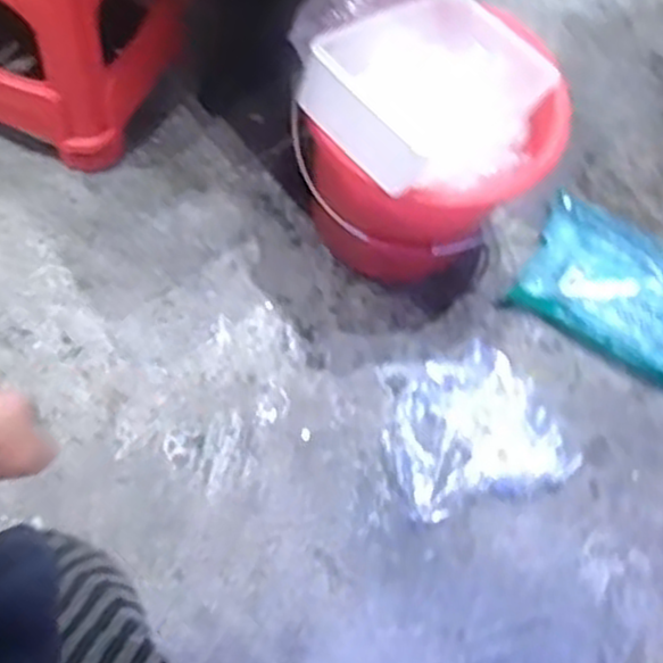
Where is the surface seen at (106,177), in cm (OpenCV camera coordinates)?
(-38.2, -26.0, 144.3)

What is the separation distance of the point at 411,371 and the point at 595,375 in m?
0.28

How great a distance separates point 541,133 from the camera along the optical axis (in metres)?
1.20

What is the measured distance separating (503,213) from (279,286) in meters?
0.36

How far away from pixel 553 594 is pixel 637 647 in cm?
12.4

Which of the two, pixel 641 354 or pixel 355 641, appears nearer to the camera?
pixel 355 641

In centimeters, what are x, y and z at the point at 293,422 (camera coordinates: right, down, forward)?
(-5.9, 13.5, 134.7)

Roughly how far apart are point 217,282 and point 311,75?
0.41 metres

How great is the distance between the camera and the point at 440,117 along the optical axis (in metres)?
1.20

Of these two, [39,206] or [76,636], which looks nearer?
[76,636]

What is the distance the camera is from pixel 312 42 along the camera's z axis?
3.612 ft

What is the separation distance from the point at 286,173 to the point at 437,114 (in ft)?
1.20

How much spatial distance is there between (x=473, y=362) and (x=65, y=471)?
632mm

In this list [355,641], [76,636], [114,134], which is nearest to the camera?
[76,636]

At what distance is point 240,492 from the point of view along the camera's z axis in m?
1.30

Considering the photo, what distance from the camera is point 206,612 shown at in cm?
124.1

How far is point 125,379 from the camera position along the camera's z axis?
1351mm

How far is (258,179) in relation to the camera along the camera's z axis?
4.820ft

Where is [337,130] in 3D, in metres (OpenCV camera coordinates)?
(0.007, -0.270, 1.163)

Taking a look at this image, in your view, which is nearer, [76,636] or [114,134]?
[76,636]

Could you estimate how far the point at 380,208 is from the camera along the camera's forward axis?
3.910 ft

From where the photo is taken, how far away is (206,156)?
4.801 ft

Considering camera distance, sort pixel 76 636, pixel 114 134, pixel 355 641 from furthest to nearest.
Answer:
pixel 114 134, pixel 355 641, pixel 76 636
